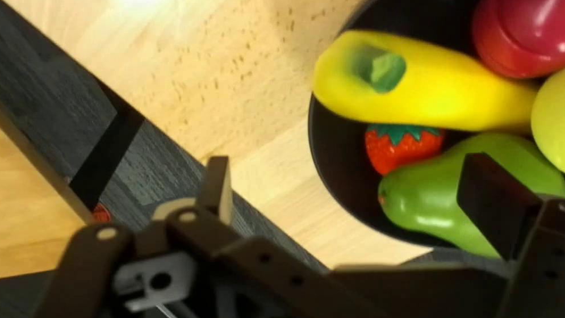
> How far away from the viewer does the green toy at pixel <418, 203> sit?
I'd estimate 8.0 inches.
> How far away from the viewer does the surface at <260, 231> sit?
I'd estimate 65.3 inches.
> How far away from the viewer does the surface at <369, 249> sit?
I'd estimate 13.8 inches.
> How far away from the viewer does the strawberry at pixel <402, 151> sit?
I'd estimate 8.9 inches.
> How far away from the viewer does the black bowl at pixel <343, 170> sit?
I'd estimate 9.1 inches.
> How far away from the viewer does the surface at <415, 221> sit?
I'd estimate 8.1 inches.
